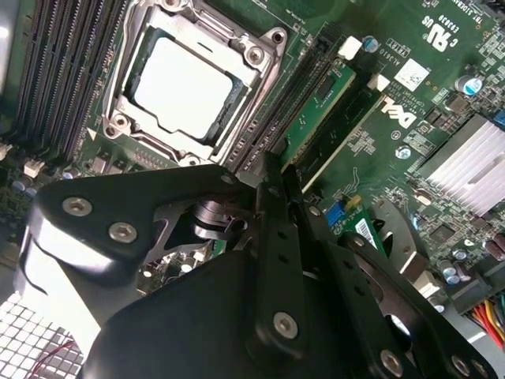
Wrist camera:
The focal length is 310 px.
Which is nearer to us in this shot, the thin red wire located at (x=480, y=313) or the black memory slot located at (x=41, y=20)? black memory slot
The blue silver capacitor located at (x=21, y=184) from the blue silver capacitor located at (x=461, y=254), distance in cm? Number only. 29.2
